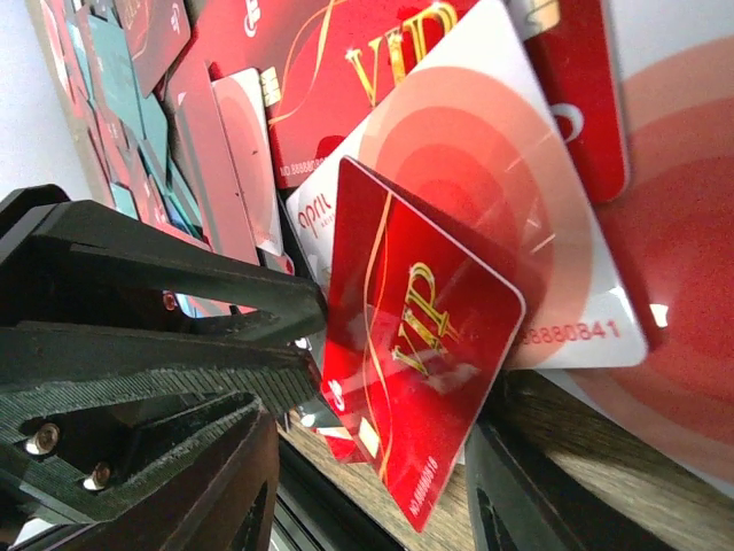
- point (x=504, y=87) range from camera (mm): 63
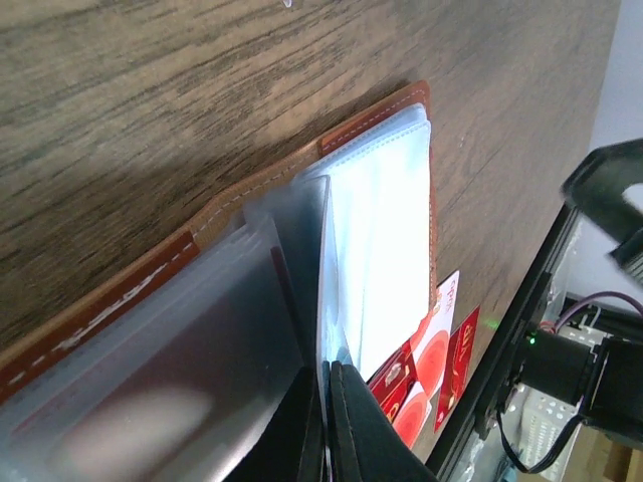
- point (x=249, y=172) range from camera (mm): 91
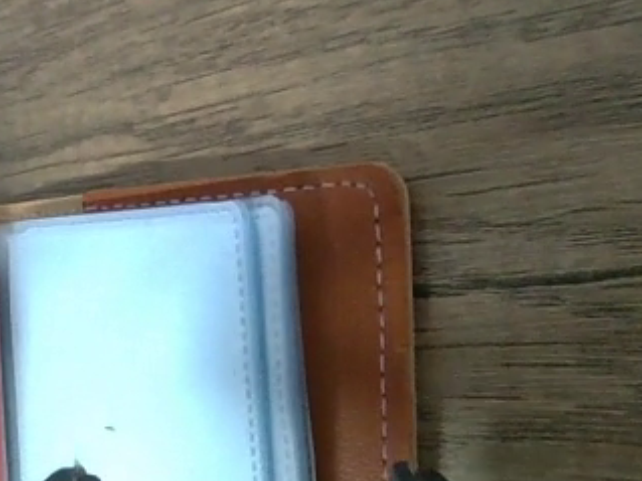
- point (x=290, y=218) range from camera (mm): 113
